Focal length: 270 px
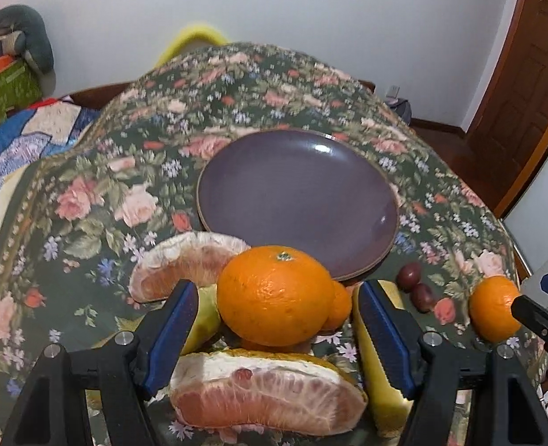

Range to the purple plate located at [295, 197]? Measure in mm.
Close to 265 millimetres.
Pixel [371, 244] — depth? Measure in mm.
Pixel [371, 244] sits about 229 millimetres away.
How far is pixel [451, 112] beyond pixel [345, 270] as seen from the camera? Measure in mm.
Around 1544 millimetres, I think.
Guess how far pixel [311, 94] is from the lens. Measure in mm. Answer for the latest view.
It's roughly 503 millimetres from the lens.
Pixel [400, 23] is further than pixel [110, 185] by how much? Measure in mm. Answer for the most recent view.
940 millimetres, approximately.
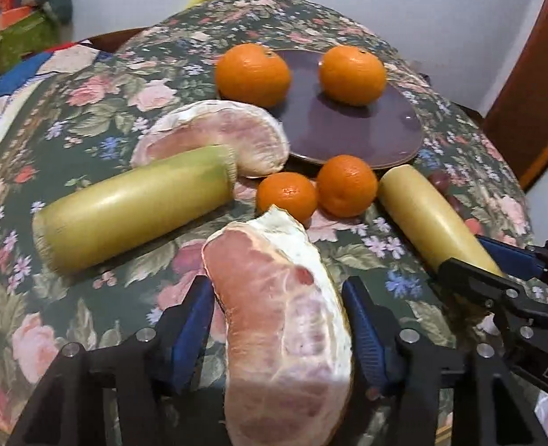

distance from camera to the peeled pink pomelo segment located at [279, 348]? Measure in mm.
I'd say 88 millimetres.
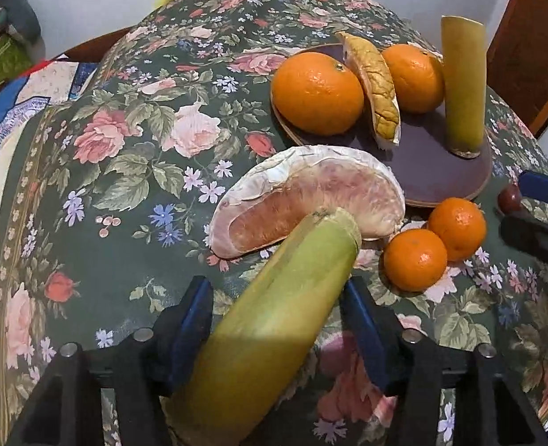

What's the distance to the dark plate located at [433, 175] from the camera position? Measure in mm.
Its depth is about 170 millimetres.
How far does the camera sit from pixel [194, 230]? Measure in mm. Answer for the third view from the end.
It's about 226 millimetres away.
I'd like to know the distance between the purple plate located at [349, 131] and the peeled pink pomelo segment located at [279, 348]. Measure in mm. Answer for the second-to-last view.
190 millimetres or so.
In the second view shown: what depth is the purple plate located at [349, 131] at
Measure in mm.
Close to 219 millimetres.
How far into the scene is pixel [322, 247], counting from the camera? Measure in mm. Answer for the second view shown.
I'd say 143 millimetres.
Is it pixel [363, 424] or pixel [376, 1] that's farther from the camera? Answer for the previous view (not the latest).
Pixel [376, 1] is the more distant one.
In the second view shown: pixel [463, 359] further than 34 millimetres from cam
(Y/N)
Y
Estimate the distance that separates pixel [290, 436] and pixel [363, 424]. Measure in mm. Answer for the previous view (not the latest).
They're about 41 millimetres apart.
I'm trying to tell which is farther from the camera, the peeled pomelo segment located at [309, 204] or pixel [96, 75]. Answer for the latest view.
Pixel [96, 75] is further away.
